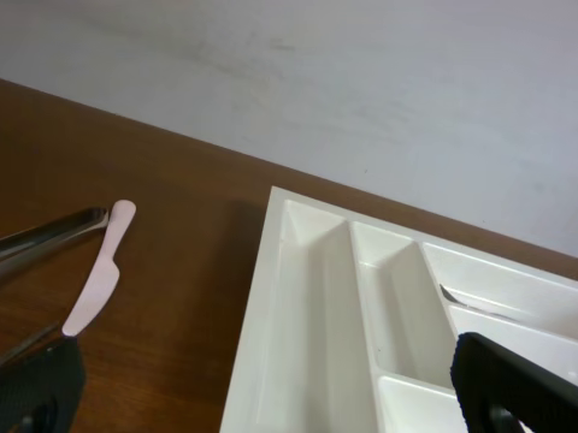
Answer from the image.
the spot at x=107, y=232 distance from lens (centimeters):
36
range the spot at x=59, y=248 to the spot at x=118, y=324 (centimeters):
10
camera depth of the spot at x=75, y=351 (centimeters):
9
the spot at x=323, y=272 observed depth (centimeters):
41
